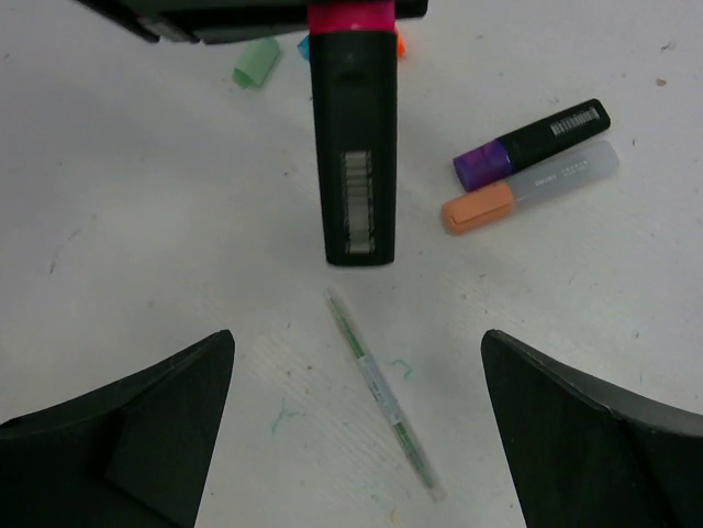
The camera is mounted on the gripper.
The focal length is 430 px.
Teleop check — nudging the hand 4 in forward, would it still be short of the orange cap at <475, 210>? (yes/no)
yes
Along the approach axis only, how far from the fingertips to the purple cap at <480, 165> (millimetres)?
158
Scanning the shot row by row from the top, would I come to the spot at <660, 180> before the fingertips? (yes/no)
yes
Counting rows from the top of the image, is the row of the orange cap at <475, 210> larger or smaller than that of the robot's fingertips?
smaller
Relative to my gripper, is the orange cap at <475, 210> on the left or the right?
right
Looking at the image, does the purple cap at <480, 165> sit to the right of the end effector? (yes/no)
yes
